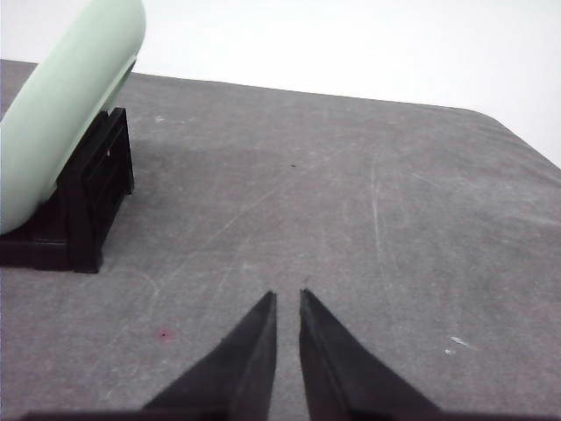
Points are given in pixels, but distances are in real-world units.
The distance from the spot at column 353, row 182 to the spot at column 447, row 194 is 0.11 metres.
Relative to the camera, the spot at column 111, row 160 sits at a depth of 0.30 metres.
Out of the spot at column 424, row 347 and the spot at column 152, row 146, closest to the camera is the spot at column 424, row 347.
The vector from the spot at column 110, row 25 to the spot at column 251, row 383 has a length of 0.21 metres.
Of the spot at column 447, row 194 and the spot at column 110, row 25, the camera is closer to the spot at column 110, row 25.
